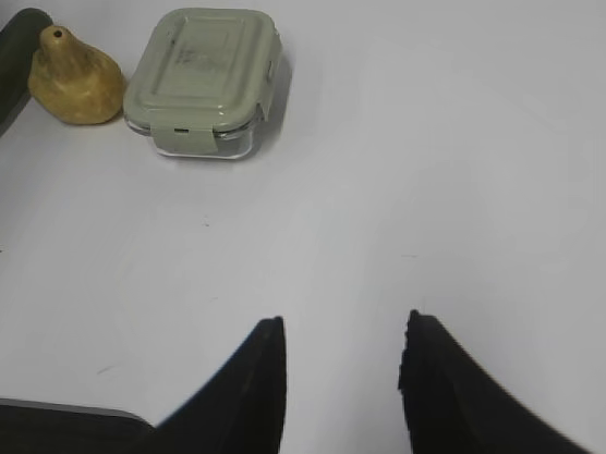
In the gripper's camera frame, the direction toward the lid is up.
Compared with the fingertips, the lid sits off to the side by 10 centimetres left.
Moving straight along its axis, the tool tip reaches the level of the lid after 32 centimetres.
